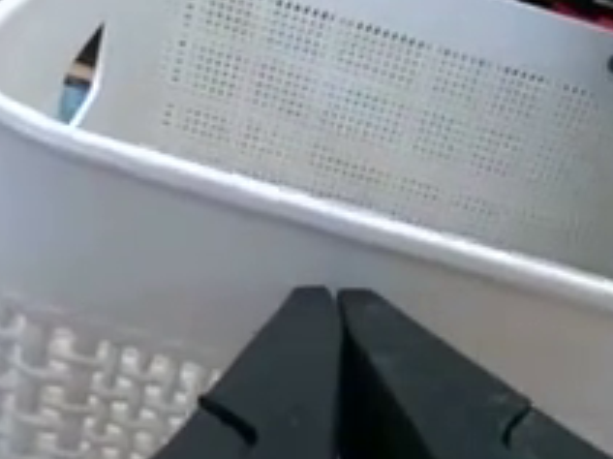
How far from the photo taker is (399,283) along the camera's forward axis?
10.5 centimetres

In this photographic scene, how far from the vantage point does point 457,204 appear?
40.7 cm

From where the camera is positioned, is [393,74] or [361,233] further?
[393,74]

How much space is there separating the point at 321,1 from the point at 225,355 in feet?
0.935

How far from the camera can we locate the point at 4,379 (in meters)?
0.114

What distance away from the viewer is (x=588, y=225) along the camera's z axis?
41.2 cm

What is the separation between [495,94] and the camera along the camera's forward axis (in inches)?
15.49

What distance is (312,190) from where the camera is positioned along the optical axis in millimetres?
401

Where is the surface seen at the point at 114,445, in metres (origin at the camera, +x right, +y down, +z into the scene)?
(-0.024, 0.026, 0.116)

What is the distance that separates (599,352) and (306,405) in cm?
4.7

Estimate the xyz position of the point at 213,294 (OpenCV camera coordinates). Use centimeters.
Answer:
(-1.1, 0.7, 10.7)

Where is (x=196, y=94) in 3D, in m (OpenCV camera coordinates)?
(-0.046, -0.056, 0.382)

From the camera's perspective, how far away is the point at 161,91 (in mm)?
376

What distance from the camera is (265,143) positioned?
39.2 centimetres

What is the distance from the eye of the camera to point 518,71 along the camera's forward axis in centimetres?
39.1

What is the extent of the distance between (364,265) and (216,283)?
1.7cm

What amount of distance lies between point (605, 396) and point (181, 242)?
5.1 cm

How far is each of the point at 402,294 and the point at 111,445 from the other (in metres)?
0.041
